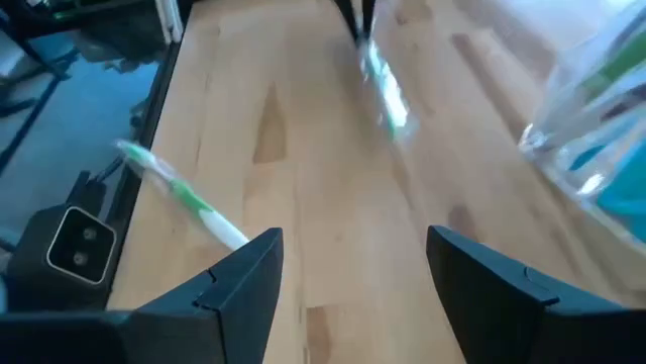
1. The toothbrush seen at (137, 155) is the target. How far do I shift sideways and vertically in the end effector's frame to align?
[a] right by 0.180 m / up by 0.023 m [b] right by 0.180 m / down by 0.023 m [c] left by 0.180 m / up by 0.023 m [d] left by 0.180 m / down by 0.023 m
[d] left by 0.180 m / down by 0.023 m
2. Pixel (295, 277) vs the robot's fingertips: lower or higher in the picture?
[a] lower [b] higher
[a] lower
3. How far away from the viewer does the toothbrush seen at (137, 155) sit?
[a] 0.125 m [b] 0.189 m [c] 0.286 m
[c] 0.286 m
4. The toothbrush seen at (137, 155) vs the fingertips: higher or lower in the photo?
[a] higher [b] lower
[a] higher
